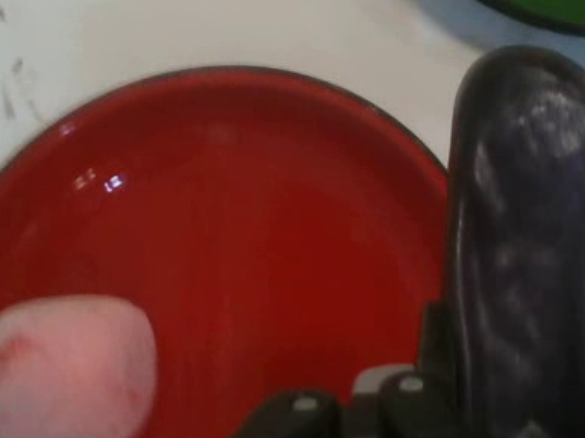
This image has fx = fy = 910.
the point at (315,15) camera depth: 17.5 in
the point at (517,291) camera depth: 6.5 in
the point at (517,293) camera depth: 6.5 in
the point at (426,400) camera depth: 5.2 in
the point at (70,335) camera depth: 14.4 in
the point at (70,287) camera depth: 16.5 in
